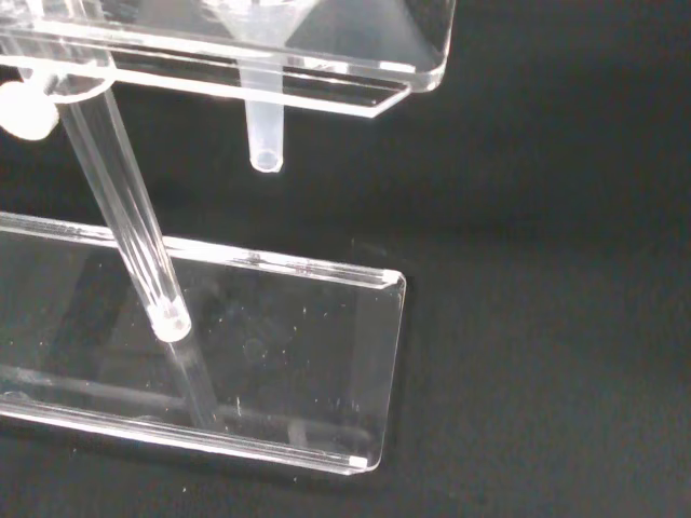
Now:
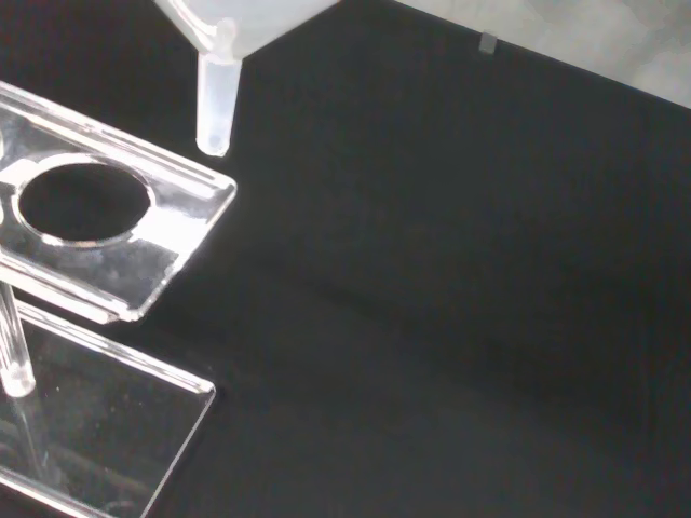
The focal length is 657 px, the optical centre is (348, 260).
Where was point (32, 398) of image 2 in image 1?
[191, 339]
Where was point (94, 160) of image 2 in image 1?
out of view
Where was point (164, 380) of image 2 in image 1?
[340, 283]
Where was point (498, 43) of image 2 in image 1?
out of view
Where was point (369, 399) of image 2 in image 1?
[592, 245]
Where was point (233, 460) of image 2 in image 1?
[460, 353]
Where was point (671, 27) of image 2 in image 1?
out of view
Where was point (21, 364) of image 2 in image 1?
[171, 298]
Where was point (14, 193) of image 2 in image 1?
out of view
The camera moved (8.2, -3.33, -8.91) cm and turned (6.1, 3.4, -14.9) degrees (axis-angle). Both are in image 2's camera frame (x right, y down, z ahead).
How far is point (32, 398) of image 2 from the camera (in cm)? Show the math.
Match in image 1: (191, 339)
Lens distortion: small
Without the rotation = (191, 339) rotated by (-6.1, -3.4, 14.9) degrees = (122, 362)
Parallax in x = 122 - 32 = 90 px
Pixels from centre = 122 - 348 = -226 px
Depth = (focal length · move right - pixels from centre · move ahead) / parallax = (657 · 8.2 - (-226) · (-8.91)) / 90 = (5387.4 - 2013.66) / 90 = 3373.74 / 90 = 37.5 cm
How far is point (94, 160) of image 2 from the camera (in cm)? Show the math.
Match in image 1: out of view, so can't triangulate
Estimated depth ≈ 24.9 cm
